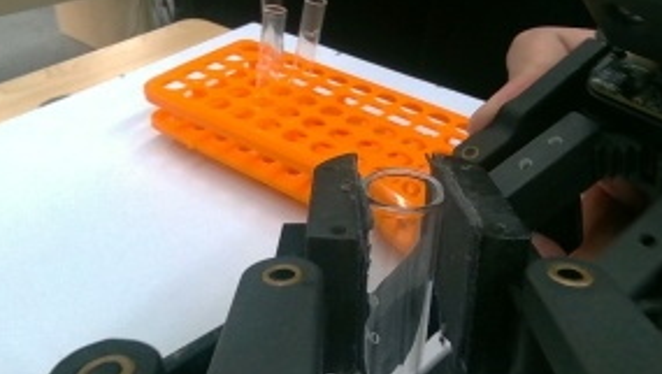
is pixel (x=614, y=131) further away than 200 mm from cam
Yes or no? no
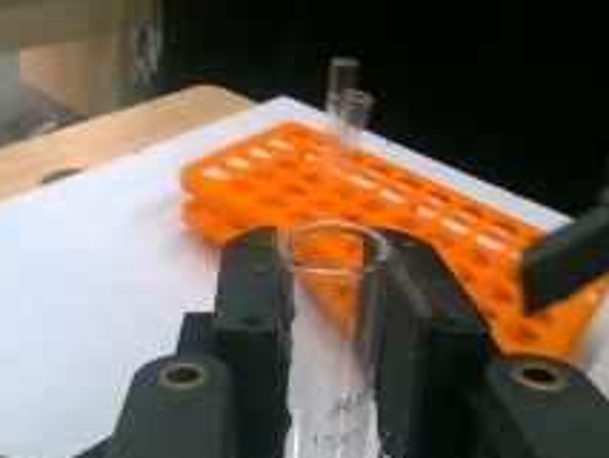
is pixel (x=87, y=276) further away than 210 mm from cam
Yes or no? yes
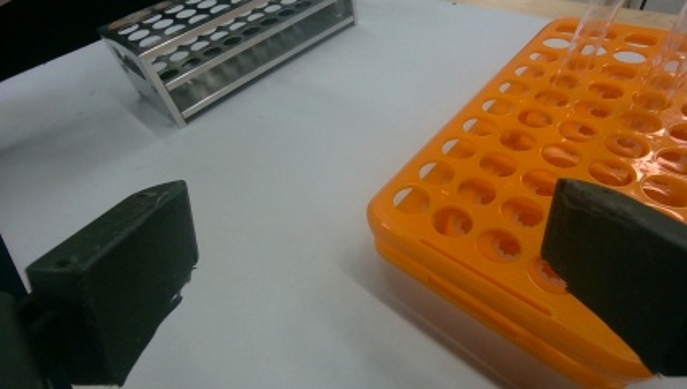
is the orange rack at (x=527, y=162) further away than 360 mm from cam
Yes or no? no
